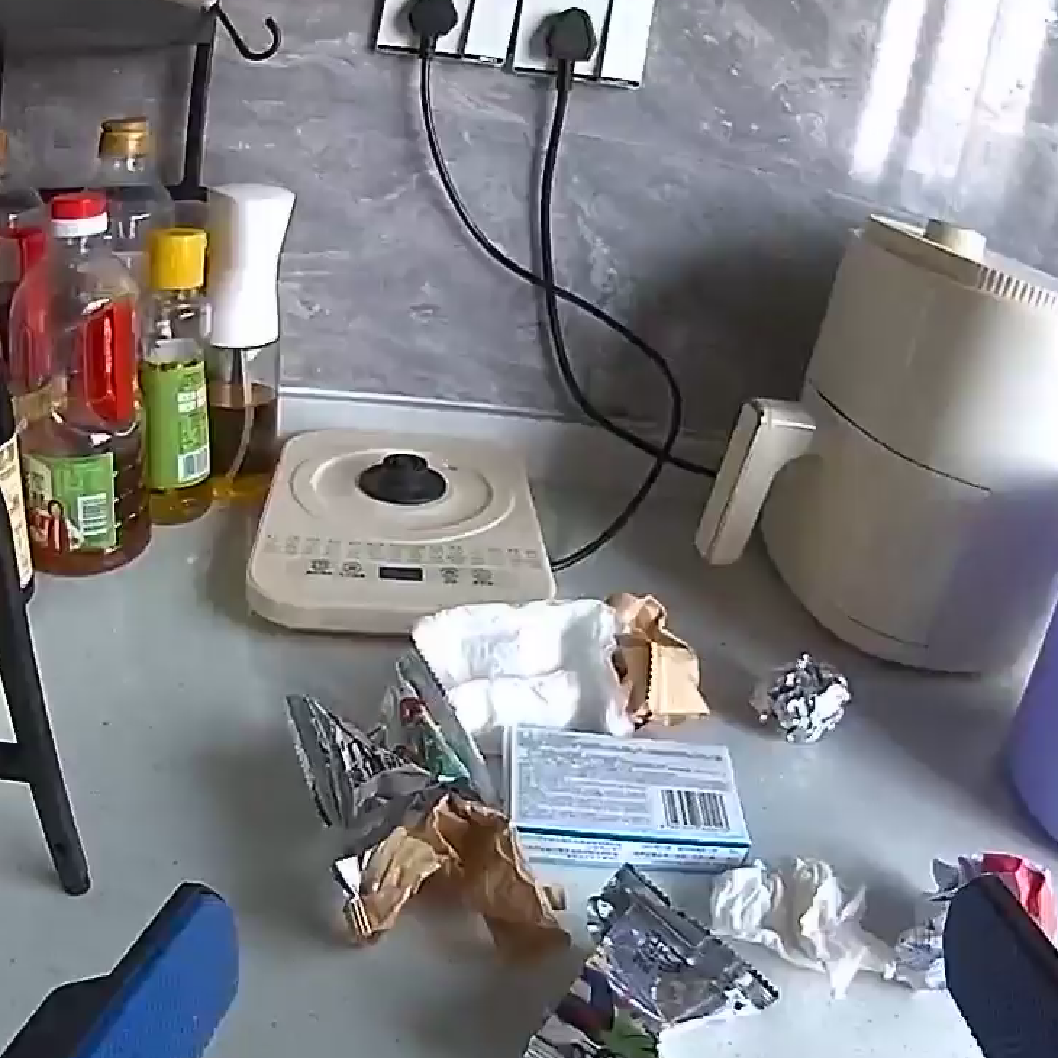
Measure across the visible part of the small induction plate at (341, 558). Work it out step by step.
Actual size: about 17.0 cm
Edge pixels: (260, 528), (542, 540)
Size in pixels = sqrt((542 - 260)^2 + (540 - 528)^2) = 282 px
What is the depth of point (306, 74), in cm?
48.5
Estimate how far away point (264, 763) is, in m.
0.386
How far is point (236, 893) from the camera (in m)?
0.324
